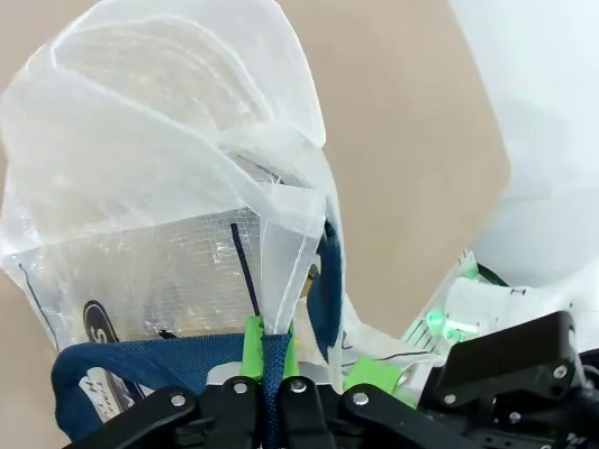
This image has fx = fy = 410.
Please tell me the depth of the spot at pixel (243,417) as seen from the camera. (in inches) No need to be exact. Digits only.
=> 3
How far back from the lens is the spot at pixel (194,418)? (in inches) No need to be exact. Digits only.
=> 4
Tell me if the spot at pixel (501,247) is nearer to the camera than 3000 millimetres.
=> Yes
